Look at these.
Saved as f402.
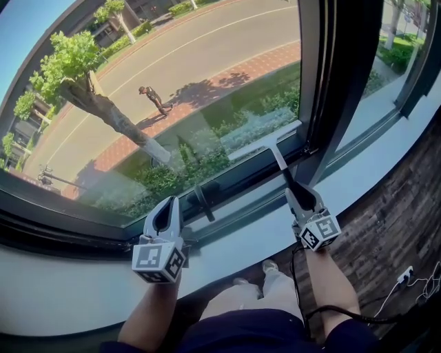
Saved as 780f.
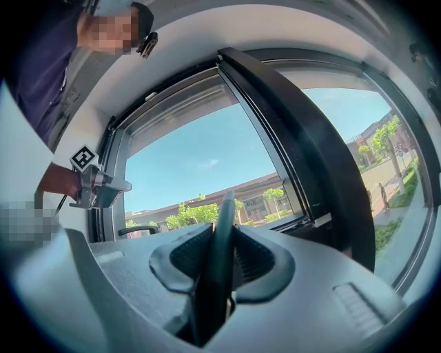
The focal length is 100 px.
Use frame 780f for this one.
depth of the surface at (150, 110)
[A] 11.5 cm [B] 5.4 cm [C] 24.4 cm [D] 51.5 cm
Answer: D
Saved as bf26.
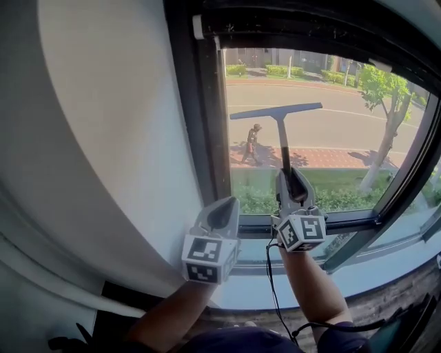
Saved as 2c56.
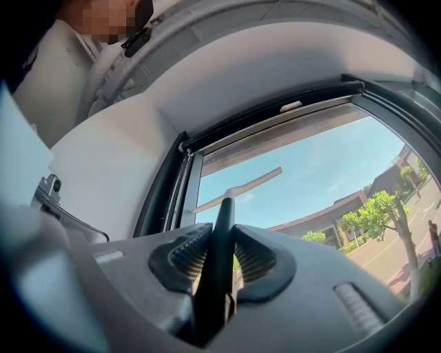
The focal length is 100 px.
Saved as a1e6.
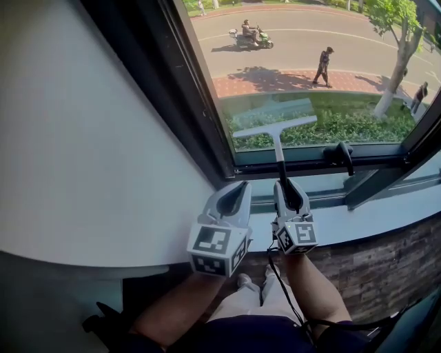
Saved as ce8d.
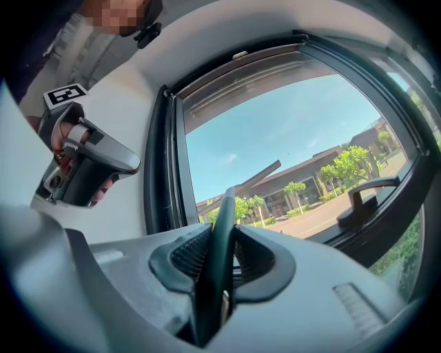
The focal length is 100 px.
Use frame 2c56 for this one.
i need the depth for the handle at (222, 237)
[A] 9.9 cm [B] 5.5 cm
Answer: A
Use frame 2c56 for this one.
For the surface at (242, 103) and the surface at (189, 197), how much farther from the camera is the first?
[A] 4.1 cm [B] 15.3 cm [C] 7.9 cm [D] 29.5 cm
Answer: C
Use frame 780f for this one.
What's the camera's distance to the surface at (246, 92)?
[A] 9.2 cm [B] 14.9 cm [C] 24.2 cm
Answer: C
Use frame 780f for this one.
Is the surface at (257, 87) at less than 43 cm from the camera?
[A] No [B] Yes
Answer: B
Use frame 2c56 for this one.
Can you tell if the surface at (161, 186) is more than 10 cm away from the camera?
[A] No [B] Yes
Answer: B
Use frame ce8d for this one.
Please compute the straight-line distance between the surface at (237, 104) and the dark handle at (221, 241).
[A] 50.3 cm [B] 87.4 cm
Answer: A
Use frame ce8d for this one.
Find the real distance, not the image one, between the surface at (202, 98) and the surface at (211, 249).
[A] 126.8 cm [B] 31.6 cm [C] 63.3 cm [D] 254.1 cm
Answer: C
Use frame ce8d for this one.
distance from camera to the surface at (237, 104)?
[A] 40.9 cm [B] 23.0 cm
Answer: A
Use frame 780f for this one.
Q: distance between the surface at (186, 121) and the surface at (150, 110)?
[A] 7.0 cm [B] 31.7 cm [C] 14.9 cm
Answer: B
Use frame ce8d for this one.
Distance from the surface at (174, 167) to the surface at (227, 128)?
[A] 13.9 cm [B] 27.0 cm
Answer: B
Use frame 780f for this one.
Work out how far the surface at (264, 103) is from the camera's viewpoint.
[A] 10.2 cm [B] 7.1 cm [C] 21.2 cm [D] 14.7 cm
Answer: C
